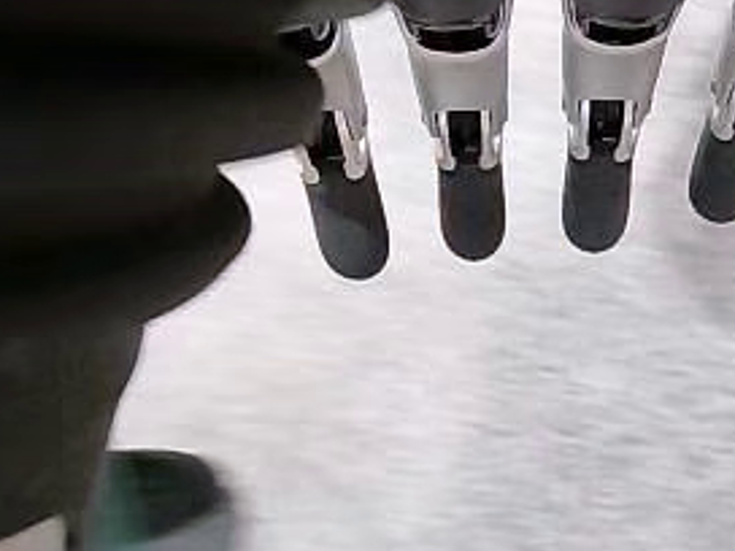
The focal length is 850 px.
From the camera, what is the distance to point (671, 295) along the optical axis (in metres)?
0.63

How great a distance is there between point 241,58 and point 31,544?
3.8cm

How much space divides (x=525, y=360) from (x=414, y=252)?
0.14 m

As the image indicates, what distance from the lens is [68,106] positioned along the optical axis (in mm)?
55

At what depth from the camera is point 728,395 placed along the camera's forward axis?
0.59m

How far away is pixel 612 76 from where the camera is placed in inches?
6.02

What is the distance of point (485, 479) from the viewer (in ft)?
2.08

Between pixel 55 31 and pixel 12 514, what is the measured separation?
3.1 cm

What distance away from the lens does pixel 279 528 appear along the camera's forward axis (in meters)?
0.68

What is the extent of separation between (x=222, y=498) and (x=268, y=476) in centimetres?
4.2

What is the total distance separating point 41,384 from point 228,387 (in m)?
0.70

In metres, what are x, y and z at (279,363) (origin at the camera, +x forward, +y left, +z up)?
(0.738, 0.072, -0.076)

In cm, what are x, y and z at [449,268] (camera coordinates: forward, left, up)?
(71.2, -6.7, 0.5)

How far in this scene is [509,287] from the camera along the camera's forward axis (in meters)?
0.69

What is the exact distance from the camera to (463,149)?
17.1cm

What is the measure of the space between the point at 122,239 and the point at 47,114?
0.036 feet

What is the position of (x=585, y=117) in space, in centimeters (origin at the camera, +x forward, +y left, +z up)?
(16.6, -4.1, 3.0)

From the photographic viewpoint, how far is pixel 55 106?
55mm
